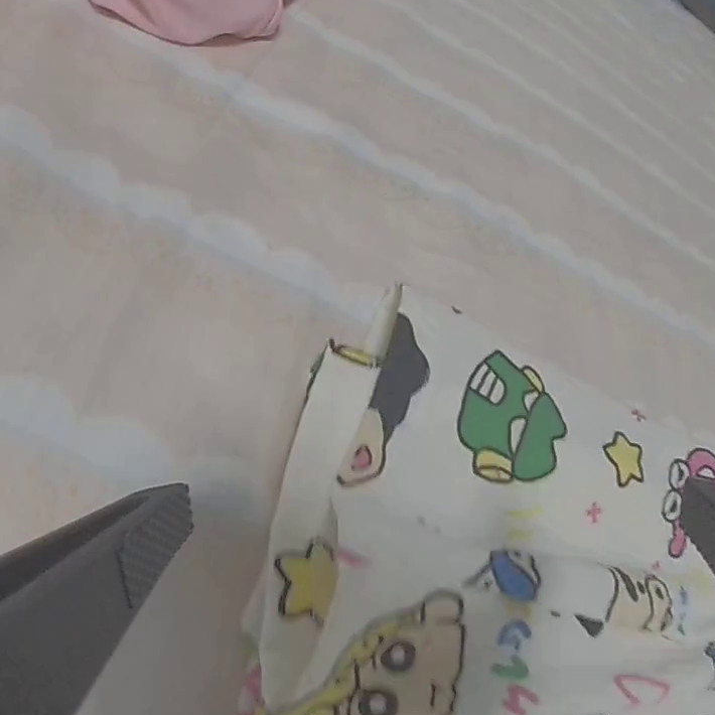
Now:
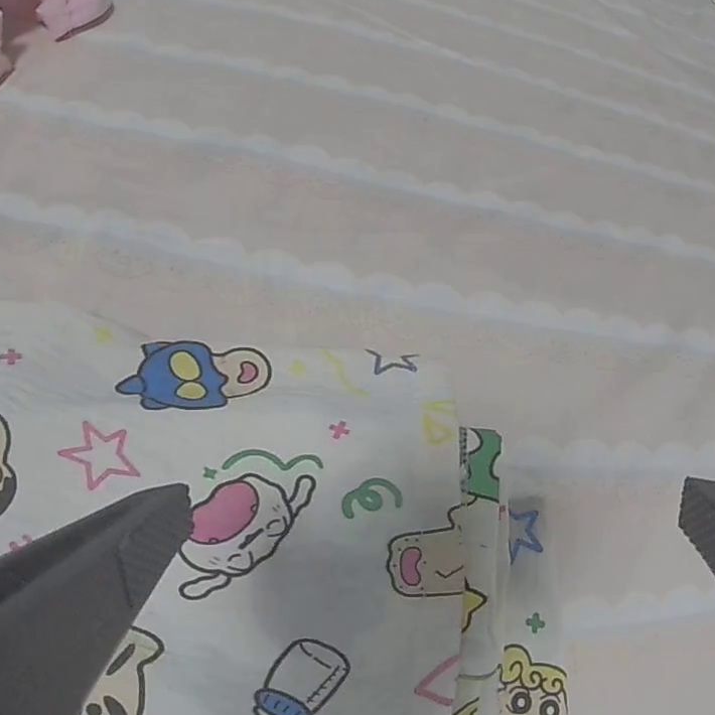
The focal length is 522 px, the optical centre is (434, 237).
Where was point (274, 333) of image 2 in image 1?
[611, 337]
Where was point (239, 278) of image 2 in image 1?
[575, 278]
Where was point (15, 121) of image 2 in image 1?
[321, 49]
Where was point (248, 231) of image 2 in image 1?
[569, 235]
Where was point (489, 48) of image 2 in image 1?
[656, 121]
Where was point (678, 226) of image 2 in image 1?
out of view
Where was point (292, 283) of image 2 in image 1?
[610, 291]
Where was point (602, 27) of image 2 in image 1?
[710, 124]
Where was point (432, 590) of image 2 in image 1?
out of view
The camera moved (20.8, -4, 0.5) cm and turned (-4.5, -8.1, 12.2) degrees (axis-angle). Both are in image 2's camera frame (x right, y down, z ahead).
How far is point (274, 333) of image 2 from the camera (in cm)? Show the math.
Match in image 1: (611, 337)
Lens distortion: too large to triangulate
Estimated depth ≈ 23.9 cm
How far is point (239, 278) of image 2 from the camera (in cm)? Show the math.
Match in image 1: (575, 278)
Lens distortion: small
Corrected for the turn = (575, 278) rotated by (4.5, 8.1, -12.2) degrees = (659, 198)
Shift in x = 659 − 239 = 420 px
Pixels from centre = 659 − 434 = 225 px
Depth = (focal length × move right − pixels from centre × move ahead) / shift = (522 × 20.8 − 225 × 0.5) / 420 = (10857.6 − 112.5) / 420 = 10745.1 / 420 = 25.6 cm
